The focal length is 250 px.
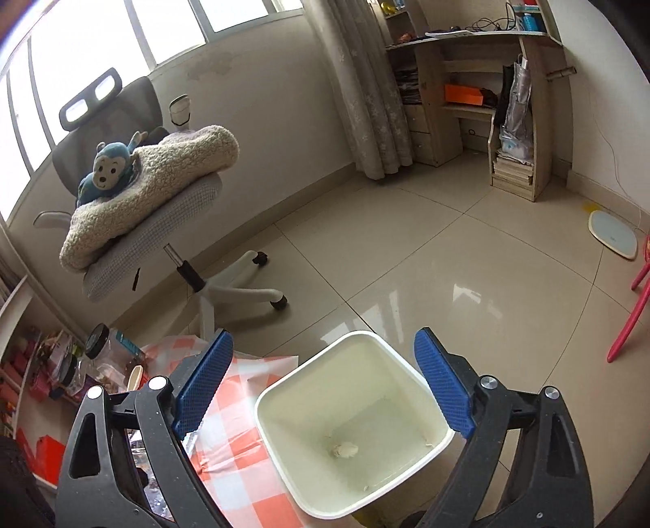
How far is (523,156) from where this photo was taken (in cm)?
71.6

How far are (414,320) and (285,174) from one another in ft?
3.321

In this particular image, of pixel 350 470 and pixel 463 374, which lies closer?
pixel 463 374

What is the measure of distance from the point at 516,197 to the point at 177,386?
1220 mm

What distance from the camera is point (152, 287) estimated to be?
3.855ft

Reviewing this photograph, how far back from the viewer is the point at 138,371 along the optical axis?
34.3 cm

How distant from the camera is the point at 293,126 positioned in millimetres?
1170

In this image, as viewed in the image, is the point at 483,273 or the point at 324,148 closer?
the point at 483,273

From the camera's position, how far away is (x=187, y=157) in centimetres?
45.7

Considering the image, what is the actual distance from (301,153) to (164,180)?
95.3cm

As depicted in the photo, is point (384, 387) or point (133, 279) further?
point (133, 279)

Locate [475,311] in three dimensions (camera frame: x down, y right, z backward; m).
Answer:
(0.125, 0.412, -0.589)

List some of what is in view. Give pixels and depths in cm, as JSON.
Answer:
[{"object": "tissue wad", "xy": [344, 449], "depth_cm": 39.2}, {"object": "office chair", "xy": [163, 203], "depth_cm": 46.7}]

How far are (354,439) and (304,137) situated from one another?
1332 millimetres

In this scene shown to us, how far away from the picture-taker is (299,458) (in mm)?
301

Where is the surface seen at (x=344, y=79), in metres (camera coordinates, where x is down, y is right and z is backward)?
(-0.840, 0.088, -0.900)

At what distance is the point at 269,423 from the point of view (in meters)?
0.319

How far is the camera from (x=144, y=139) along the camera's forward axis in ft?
1.999
